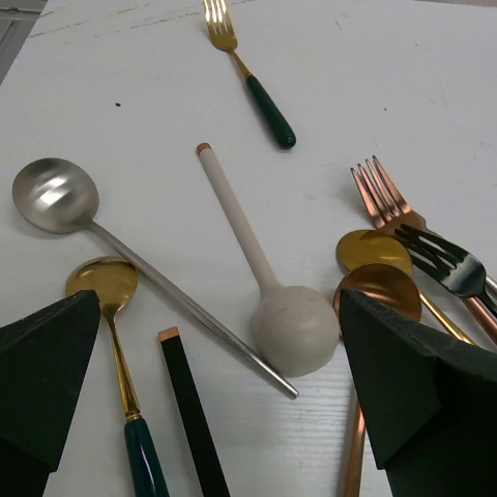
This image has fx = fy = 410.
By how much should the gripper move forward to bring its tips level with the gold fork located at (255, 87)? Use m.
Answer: 0.233 m
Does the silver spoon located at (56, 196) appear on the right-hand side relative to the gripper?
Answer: no
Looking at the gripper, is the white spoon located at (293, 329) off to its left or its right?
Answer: right
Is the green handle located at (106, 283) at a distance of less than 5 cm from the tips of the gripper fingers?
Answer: no
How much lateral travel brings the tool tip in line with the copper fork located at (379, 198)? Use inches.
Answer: right 4.2 in
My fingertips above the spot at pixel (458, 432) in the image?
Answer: yes
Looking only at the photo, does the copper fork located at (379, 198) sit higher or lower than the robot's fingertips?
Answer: higher
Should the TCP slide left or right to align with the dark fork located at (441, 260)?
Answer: right
